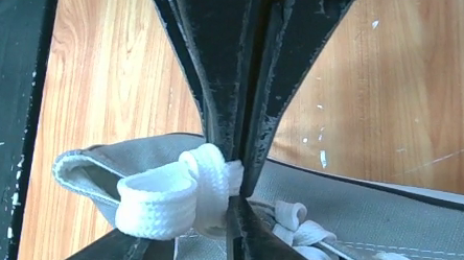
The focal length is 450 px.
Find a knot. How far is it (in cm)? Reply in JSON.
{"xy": [174, 197], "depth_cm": 10.5}
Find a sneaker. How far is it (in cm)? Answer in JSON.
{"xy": [398, 225], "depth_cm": 16.3}
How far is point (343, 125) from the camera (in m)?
0.21
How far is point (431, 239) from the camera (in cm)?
15.6
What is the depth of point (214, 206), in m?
0.12
